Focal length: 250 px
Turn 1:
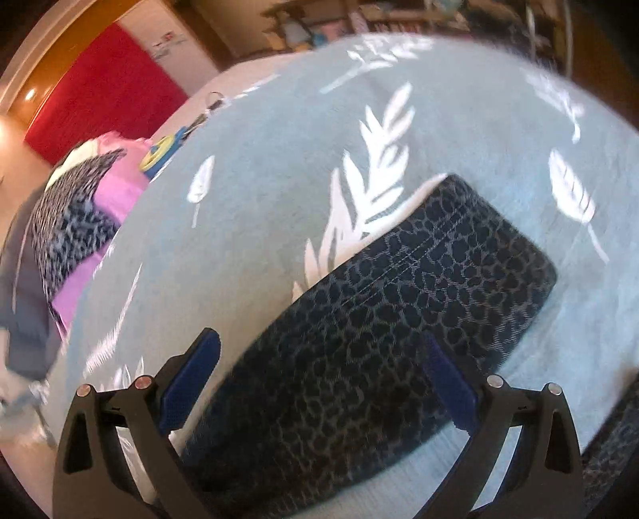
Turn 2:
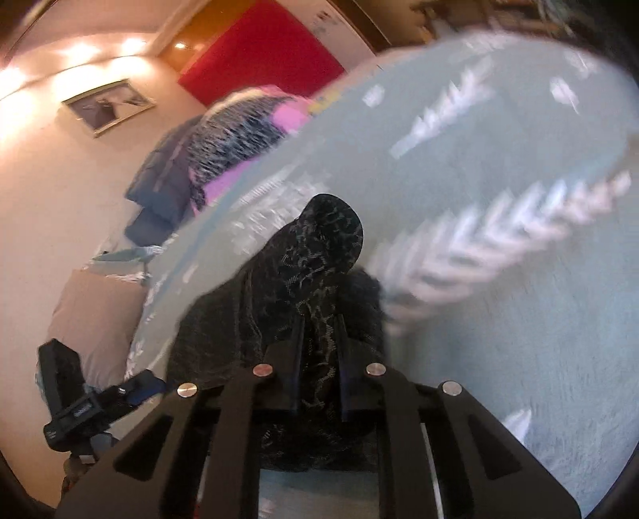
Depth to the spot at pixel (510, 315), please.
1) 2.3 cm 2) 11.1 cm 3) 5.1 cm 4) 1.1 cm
2) 11.1 cm
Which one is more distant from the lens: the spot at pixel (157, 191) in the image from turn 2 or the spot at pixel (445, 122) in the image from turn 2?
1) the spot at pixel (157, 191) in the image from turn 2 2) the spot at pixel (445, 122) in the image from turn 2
1) the spot at pixel (157, 191) in the image from turn 2
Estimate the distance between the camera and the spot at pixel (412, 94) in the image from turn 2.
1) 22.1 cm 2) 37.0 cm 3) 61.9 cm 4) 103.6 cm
2) 37.0 cm
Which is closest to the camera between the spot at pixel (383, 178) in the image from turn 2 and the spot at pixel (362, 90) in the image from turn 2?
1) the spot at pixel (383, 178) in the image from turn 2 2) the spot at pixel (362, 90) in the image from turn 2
1) the spot at pixel (383, 178) in the image from turn 2
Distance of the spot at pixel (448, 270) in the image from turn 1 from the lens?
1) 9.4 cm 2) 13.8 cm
2) 13.8 cm
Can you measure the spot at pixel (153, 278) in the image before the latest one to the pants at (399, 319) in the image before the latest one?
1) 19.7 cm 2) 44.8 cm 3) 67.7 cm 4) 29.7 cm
4) 29.7 cm
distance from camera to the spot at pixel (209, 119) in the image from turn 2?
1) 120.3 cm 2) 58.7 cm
1) 120.3 cm
